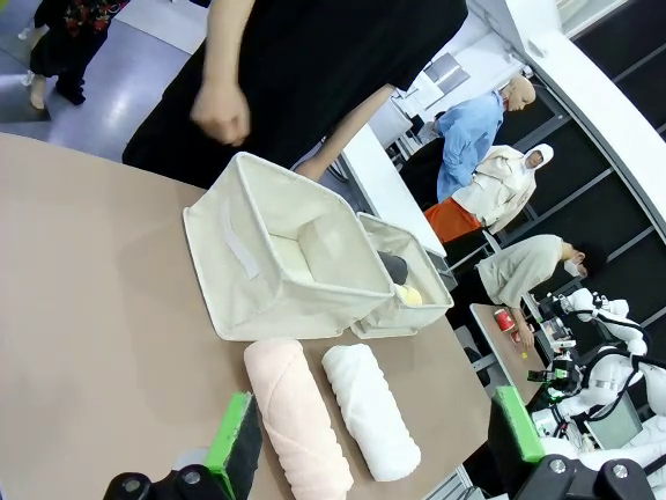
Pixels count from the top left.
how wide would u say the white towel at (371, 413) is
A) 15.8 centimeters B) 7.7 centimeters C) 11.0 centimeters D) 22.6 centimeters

B

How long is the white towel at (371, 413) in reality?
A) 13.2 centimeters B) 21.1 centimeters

B

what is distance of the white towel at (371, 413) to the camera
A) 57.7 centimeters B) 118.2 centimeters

A

